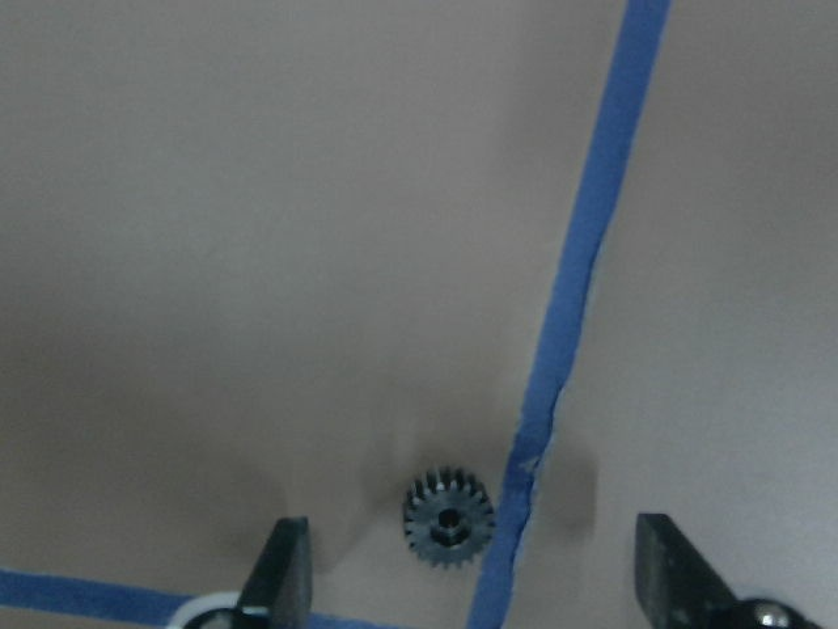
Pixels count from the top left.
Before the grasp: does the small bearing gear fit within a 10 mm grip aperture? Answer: Nope
